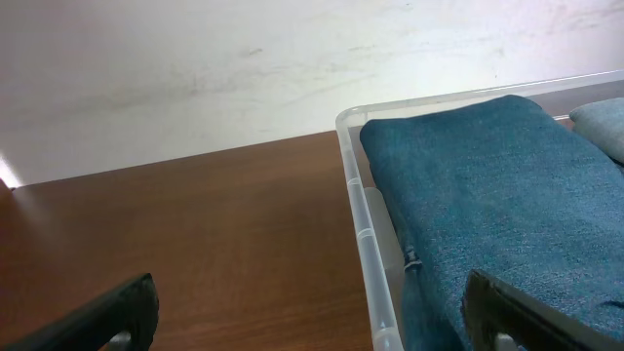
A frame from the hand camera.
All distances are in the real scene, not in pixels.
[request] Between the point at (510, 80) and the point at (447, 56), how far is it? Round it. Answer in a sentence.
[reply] The Euclidean distance from the point at (447, 56) to the point at (510, 80) measures 6 inches.
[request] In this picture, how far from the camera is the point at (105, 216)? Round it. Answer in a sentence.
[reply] The estimated depth of the point at (105, 216) from the camera is 19 inches.
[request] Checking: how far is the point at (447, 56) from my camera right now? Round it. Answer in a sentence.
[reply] From where the picture was taken, the point at (447, 56) is about 23 inches away.
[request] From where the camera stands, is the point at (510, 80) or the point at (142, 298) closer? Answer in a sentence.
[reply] Of the point at (510, 80) and the point at (142, 298), the lower depth value goes to the point at (142, 298).
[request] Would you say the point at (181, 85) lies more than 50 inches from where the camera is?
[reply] No
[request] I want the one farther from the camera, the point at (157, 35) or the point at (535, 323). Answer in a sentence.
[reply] Comparing the point at (535, 323) and the point at (157, 35), the more distant object is the point at (157, 35).
